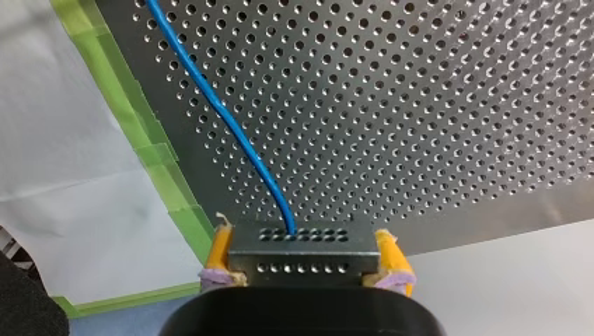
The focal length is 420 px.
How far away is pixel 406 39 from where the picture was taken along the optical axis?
14.96 inches

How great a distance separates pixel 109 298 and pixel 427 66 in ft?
1.801

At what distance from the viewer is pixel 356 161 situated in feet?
1.507

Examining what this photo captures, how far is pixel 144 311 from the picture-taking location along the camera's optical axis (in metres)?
0.713

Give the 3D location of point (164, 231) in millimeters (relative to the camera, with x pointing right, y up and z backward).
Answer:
(-171, -66, -538)

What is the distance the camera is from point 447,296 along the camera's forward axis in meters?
0.595

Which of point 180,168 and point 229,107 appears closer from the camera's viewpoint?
point 229,107

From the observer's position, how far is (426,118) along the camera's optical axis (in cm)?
42.5

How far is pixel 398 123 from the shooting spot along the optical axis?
43.0cm

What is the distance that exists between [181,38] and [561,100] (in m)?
0.365

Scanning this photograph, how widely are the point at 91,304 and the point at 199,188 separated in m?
0.309

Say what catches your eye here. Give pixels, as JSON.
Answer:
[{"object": "connector", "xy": [303, 249]}]

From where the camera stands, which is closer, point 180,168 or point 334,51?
point 334,51

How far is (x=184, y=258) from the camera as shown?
56.8 centimetres

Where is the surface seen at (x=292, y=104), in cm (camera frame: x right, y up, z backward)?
(-0.7, 7.6, -42.2)

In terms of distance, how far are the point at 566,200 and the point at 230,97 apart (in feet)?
1.275

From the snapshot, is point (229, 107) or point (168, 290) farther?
point (168, 290)

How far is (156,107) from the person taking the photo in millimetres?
433
